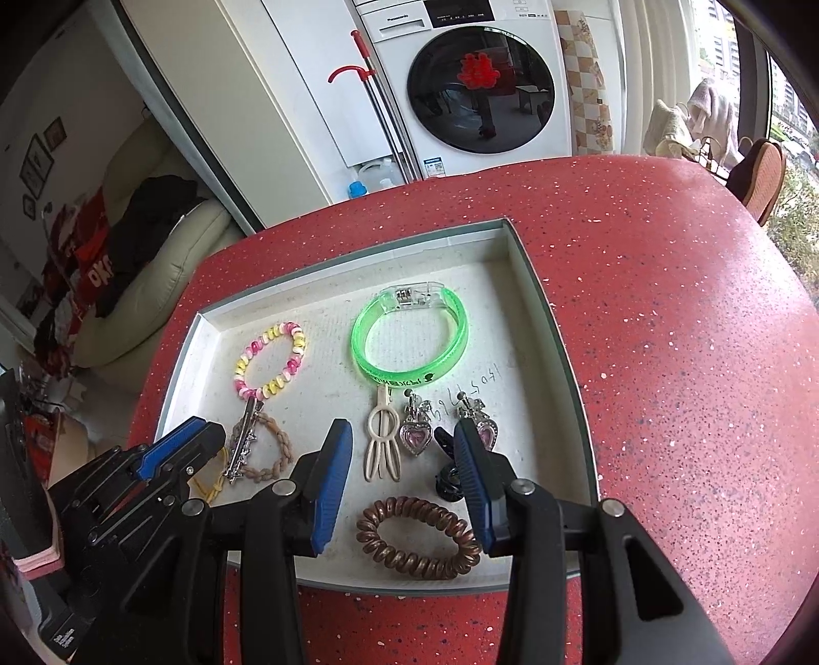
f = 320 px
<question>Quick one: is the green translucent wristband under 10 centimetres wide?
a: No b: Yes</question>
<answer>b</answer>
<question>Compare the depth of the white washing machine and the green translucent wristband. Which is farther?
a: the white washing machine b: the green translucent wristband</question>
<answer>a</answer>
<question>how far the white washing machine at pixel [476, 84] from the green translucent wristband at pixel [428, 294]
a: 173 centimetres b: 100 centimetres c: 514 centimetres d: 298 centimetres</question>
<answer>b</answer>
